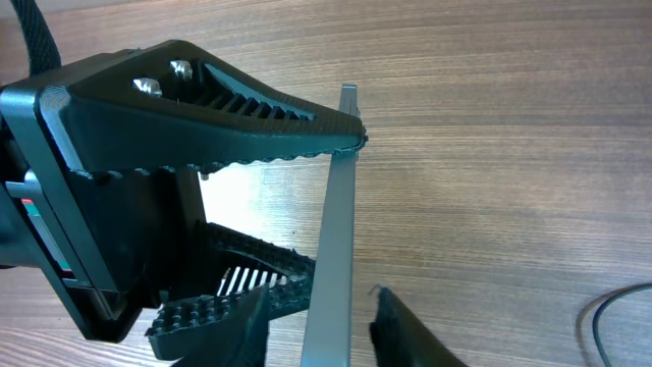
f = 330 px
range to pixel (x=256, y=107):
114mm
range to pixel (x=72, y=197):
90mm
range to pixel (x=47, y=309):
423mm
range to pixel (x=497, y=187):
350mm
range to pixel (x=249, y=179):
412mm
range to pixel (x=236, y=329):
67mm
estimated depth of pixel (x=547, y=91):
364mm
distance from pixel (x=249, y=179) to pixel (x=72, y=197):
322mm
